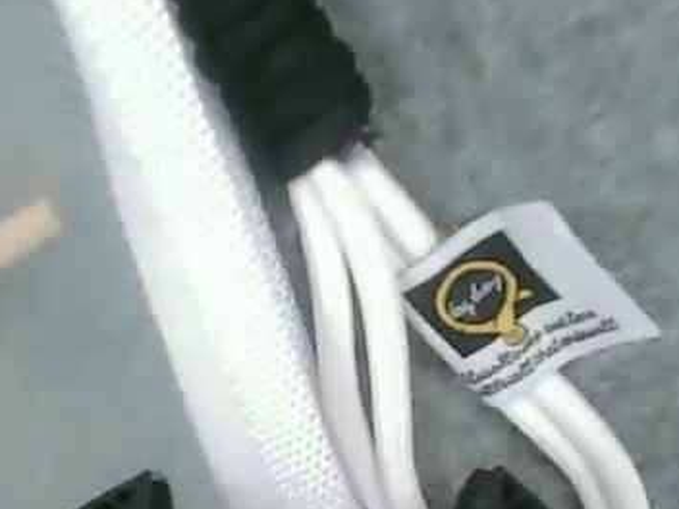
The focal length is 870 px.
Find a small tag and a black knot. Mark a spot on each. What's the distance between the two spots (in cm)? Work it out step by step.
Small tag: pixel (517, 305), depth ~ 13.2 cm
Black knot: pixel (267, 26), depth ~ 11.6 cm
Gap across the image ~ 5.2 cm
Depth gap = 13.2 - 11.6 = 1.6 cm
Total distance = sqrt(gap across the image**2 + depth gap**2) = sqrt(5.2**2 + 1.6**2) = 5.4 cm
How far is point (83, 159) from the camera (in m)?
0.128
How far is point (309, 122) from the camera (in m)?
0.121
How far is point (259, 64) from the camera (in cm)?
11.8
